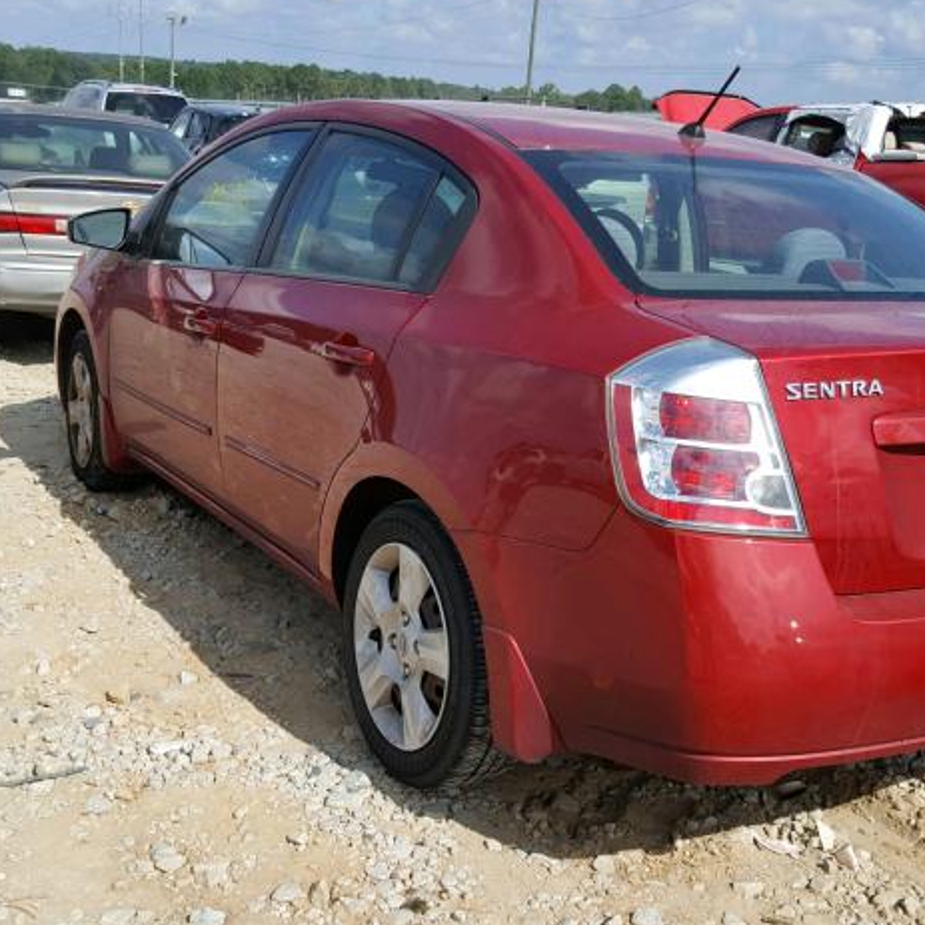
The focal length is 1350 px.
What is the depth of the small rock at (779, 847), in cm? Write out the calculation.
Endpoints: (752, 839), (800, 852)
Physical size ≈ 11.6 cm
Apparent size = sqrt((800 - 752)^2 + (852 - 839)^2) = 50 px
Depth = focal length * physical size / apparent size = 1350 * 11.6 / 50 = 313.2 cm
